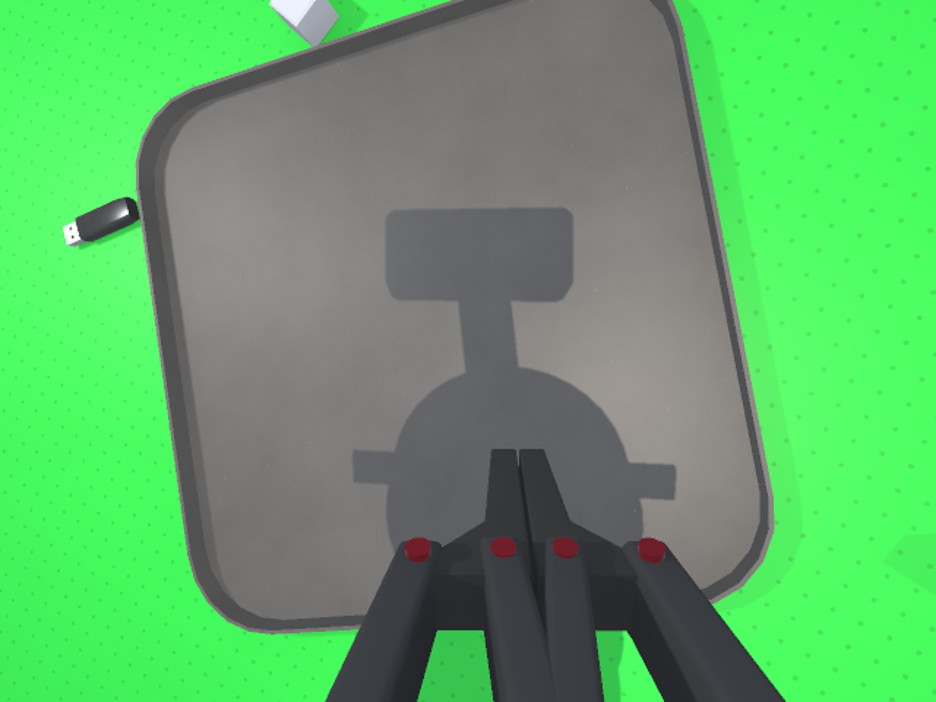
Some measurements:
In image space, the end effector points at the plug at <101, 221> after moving up.
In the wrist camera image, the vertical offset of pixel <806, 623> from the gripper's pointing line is 11.8 cm down.
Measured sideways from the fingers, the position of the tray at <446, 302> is 2.5 cm to the left.
